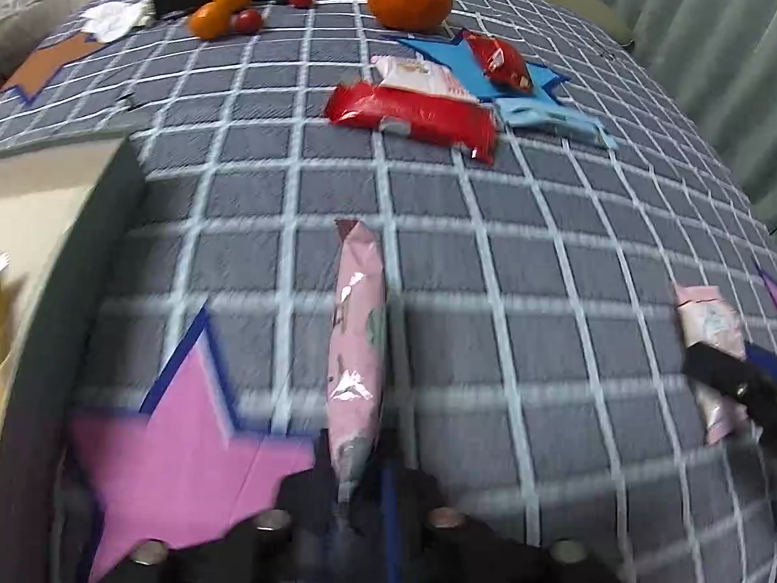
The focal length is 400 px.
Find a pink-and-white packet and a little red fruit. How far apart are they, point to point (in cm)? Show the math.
Pink-and-white packet: at (356, 341), depth ~ 11.1 cm
Little red fruit: at (247, 23), depth ~ 23.7 cm
Gap across the image ~ 26.6 cm
Depth gap = 23.7 - 11.1 = 12.6 cm
Total distance = sqrt(gap across the image**2 + depth gap**2) = sqrt(26.6**2 + 12.6**2) = 29.4 cm
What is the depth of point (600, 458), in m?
0.13
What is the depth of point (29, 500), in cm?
8.9
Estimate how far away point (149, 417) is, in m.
0.12
